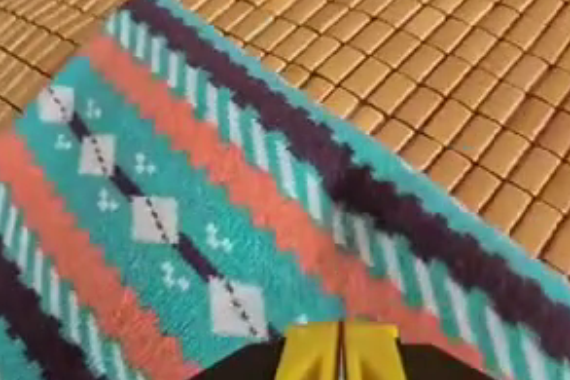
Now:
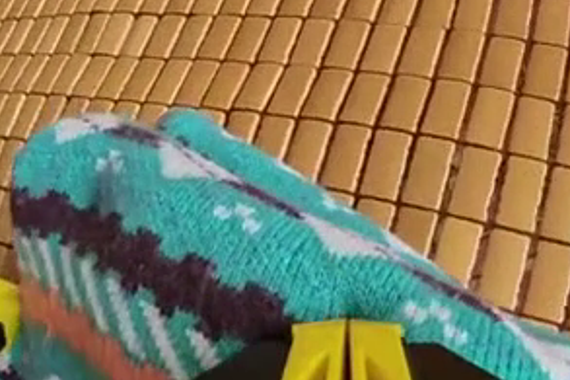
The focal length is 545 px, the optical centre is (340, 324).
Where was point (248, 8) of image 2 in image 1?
[480, 150]
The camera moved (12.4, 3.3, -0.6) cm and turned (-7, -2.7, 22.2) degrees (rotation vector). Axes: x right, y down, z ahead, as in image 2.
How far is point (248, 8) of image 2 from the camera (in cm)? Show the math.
Same point in image 1: (480, 150)
Lens distortion: too large to triangulate
Depth by eye ≈ 35.7 cm
